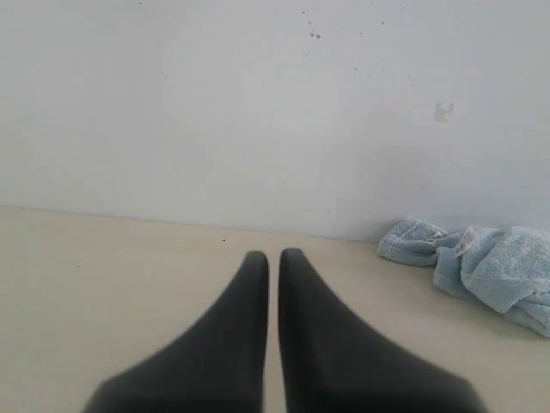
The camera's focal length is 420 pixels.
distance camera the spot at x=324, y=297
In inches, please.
3.5 inches
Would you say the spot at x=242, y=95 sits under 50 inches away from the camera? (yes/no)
yes
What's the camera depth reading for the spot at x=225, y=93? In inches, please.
25.6 inches
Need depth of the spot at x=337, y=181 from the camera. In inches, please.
27.9 inches
